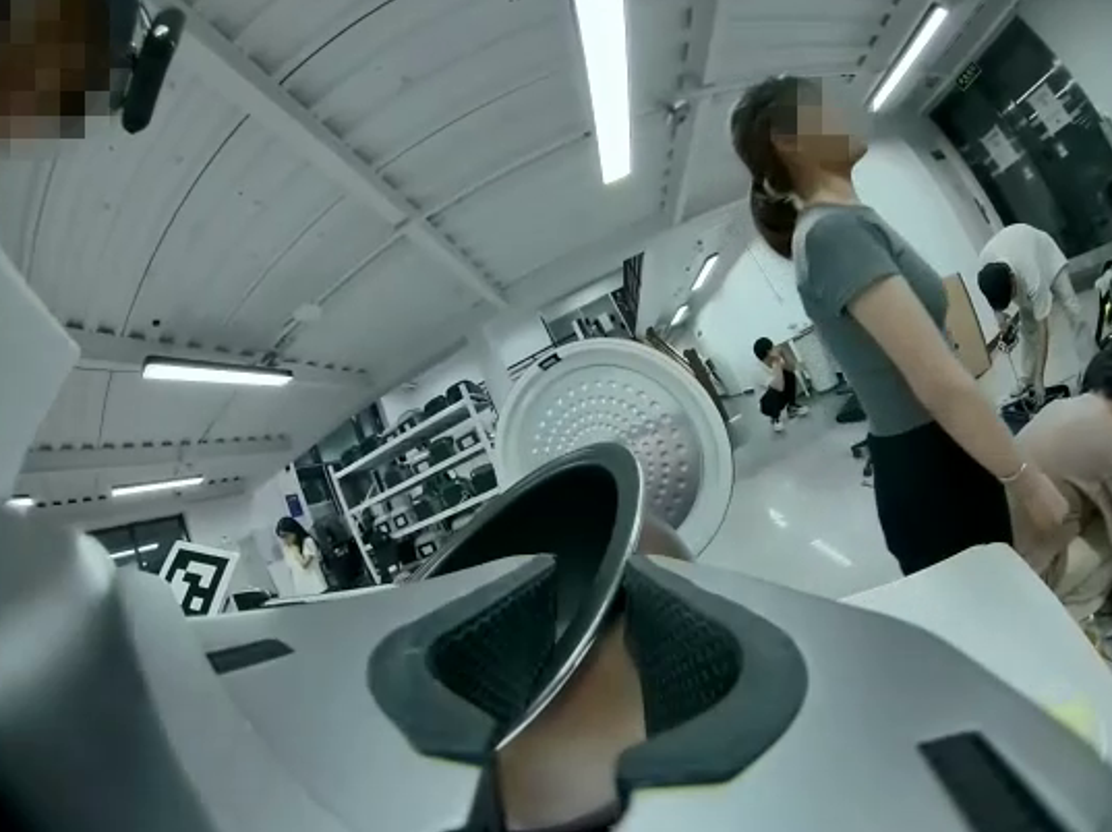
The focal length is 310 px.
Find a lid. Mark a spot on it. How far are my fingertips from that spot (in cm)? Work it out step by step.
Where the fingertips would meet: pixel (574, 547), depth ≈ 10.7 cm
Lid: pixel (632, 419), depth ≈ 32.1 cm
Ahead = object depth - fingertip depth = 32.1 - 10.7 = 21.4 cm
Right of the fingertips ≈ 4.7 cm
Down from the fingertips ≈ -3.4 cm
Straight-line distance = √(ahead² + right² + down²) = √(21.4² + 4.7² + (-3.4)²) = 22.2 cm
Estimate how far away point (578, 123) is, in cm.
161.2
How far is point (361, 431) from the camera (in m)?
3.85
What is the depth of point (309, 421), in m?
3.31
